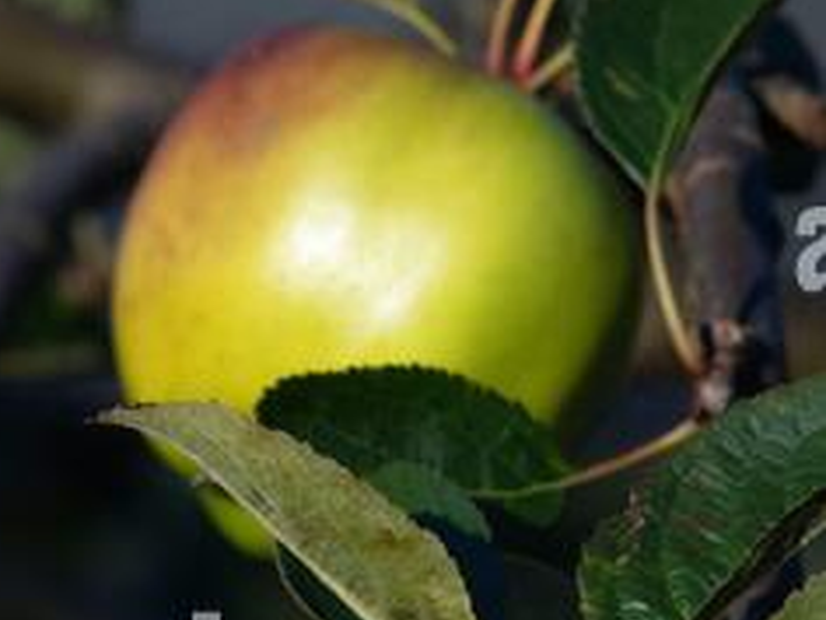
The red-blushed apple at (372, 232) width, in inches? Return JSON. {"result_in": 3}
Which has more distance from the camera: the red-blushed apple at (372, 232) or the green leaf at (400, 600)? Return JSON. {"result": "red-blushed apple"}
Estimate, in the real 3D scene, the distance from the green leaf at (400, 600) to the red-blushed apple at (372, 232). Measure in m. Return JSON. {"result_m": 0.13}
